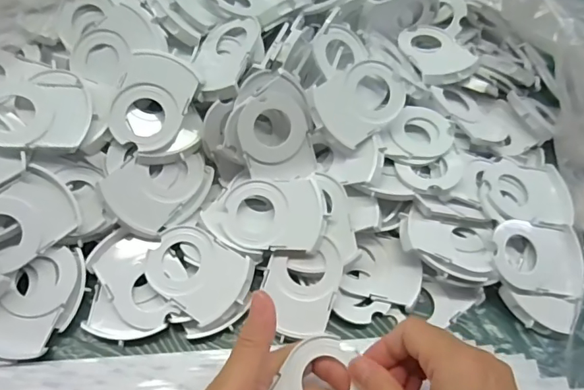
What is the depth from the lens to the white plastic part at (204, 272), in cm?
35.1
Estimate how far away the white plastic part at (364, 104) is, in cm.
38.0
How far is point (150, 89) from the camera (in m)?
0.36
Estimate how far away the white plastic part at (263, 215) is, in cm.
36.6
